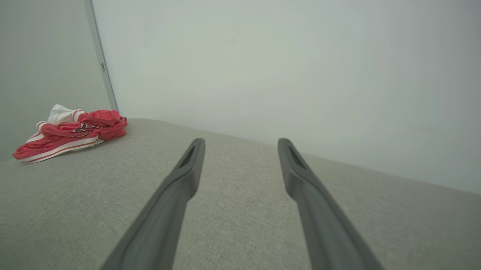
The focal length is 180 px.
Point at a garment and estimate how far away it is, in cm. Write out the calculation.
Position in the image: (71, 133)
Edge pixels: (60, 105), (74, 151)
Size in pixels = √((74 − 60)² + (151 − 105)²) = 48 px
True size ≈ 10.5 cm
Distance = focal length × true size ÷ size in pixels = 180 × 10.5 ÷ 48 = 39.4 cm
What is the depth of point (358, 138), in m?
0.50
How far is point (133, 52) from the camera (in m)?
0.77
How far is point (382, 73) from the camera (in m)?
0.43
